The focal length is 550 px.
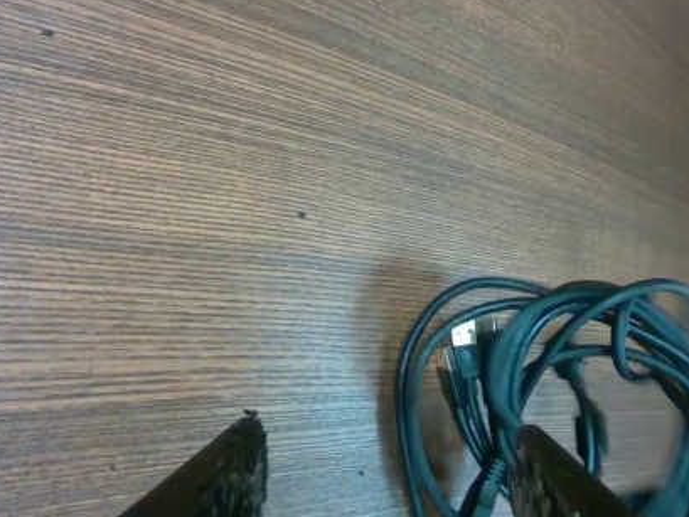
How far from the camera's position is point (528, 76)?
326 millimetres

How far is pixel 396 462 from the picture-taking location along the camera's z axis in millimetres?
255

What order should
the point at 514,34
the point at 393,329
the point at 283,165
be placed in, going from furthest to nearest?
the point at 514,34 > the point at 393,329 > the point at 283,165

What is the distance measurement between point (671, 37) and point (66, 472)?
0.51 meters

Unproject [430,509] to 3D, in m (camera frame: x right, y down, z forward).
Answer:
(0.042, 0.122, 0.264)

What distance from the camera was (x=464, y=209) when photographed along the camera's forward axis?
0.950 feet

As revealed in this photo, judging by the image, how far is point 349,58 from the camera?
25.4cm

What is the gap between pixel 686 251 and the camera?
42.8 centimetres

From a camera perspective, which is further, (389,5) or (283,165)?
(389,5)

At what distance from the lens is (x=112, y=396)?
0.632ft

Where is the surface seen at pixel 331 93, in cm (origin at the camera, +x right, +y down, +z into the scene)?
(-0.6, -7.5, 24.8)

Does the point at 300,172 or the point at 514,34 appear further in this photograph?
the point at 514,34

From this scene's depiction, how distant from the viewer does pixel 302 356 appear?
23.2 centimetres

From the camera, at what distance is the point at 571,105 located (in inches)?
13.74

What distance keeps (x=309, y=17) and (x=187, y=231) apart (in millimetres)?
111

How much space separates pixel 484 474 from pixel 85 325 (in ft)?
0.59

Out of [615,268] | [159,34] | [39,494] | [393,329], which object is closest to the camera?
[39,494]

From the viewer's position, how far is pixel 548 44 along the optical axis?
0.34 m

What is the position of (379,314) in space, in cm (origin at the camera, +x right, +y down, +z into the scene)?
(1.7, 2.6, 25.5)

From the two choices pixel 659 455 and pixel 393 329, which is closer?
pixel 393 329

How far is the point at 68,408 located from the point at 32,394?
11 millimetres

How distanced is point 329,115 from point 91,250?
0.11 m

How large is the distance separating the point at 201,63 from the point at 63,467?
0.15 m
